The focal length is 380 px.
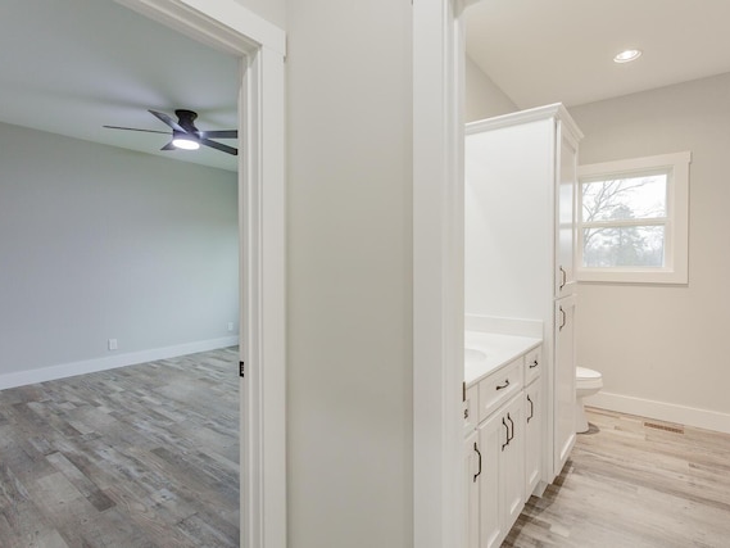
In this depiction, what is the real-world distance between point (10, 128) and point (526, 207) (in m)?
5.19

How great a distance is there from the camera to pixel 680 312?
9.92 ft

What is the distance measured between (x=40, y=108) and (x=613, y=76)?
5.07 m

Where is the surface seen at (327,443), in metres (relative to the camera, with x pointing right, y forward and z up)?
(-0.12, 1.27, -0.57)

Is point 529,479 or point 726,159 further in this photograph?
point 726,159

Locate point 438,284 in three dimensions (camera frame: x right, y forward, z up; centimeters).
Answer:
(19, 98, -3)

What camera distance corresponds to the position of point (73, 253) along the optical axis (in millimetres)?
4528

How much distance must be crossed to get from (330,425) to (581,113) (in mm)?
3663

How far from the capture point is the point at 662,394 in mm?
3104

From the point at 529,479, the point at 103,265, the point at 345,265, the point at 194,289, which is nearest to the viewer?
the point at 345,265

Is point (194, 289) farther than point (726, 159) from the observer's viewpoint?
Yes

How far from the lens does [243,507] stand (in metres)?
1.37

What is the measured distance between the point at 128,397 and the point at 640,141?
5335 mm

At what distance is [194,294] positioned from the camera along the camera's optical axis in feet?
18.7

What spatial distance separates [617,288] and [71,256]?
5.83m

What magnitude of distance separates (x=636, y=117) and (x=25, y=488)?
518 centimetres

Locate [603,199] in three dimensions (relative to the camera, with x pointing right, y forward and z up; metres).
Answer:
(2.22, 3.42, 0.69)

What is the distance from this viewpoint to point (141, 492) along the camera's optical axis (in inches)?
88.3

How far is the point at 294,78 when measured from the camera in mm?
1337

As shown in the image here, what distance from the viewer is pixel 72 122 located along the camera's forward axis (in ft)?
13.1

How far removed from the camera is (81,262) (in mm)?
4585

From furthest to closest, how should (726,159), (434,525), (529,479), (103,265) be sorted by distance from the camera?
(103,265), (726,159), (529,479), (434,525)

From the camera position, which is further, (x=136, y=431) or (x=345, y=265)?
(x=136, y=431)
